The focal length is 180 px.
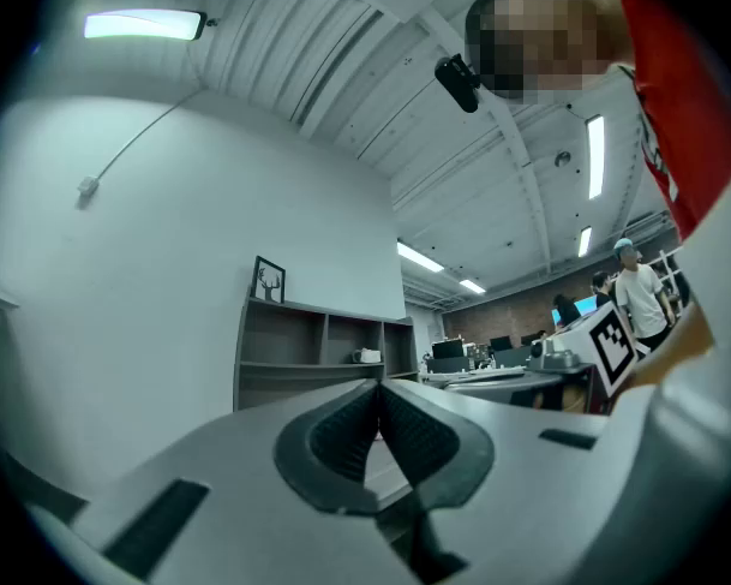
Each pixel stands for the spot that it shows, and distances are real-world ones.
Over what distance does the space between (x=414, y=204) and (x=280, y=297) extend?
2113mm

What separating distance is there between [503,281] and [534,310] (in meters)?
1.131

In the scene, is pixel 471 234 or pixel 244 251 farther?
pixel 471 234

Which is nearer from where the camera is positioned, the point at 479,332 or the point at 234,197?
the point at 234,197

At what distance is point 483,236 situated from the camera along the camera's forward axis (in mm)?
2628

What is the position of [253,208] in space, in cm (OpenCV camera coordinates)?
(-57.8, -42.8, 79.8)

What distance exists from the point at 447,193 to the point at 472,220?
697 mm

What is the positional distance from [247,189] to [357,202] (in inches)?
31.46

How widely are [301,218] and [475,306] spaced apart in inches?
205.09

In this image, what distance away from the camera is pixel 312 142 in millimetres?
1243

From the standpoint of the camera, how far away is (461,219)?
233.8 centimetres

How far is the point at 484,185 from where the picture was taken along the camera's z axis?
1.775 metres

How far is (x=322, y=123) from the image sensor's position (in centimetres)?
125.6

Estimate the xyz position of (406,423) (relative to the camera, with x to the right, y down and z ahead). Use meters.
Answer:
(0.020, 0.067, 0.079)

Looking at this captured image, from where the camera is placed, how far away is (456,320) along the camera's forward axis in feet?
15.978

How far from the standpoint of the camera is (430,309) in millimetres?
4698

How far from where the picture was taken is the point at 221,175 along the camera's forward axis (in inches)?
28.16

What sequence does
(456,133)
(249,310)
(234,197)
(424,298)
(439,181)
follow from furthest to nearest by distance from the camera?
(424,298), (439,181), (456,133), (234,197), (249,310)

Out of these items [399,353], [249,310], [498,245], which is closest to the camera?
[249,310]

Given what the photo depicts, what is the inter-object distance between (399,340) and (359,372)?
337 mm

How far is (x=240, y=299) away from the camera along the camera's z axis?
66.0 centimetres

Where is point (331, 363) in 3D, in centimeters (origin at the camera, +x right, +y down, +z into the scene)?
(-15.8, 33.2, 81.0)

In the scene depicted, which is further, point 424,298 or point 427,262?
point 424,298
